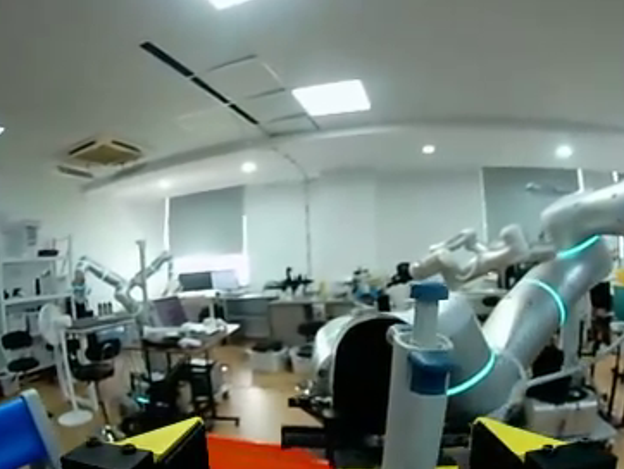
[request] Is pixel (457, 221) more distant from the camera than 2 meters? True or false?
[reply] True.
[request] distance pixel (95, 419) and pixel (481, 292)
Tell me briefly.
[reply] A string stretched from pixel (95, 419) to pixel (481, 292) would measure 4.50 meters.
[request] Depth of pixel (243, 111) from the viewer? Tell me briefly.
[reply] In camera coordinates, pixel (243, 111) has a depth of 3.34 meters.
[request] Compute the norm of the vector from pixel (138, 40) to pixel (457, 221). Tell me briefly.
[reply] The real-world distance between pixel (138, 40) and pixel (457, 221) is approximately 4.51 meters.
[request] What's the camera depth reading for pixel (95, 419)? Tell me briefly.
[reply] The camera is separated from pixel (95, 419) by 2.34 meters.
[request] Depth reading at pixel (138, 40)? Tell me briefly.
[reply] Along the camera's viewing axis, pixel (138, 40) is 1.93 meters out.
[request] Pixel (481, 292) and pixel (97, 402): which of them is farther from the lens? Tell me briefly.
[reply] Comparing pixel (481, 292) with pixel (97, 402), the object at greater depth is pixel (481, 292).
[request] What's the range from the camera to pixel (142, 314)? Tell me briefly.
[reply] Along the camera's viewing axis, pixel (142, 314) is 2.73 meters out.
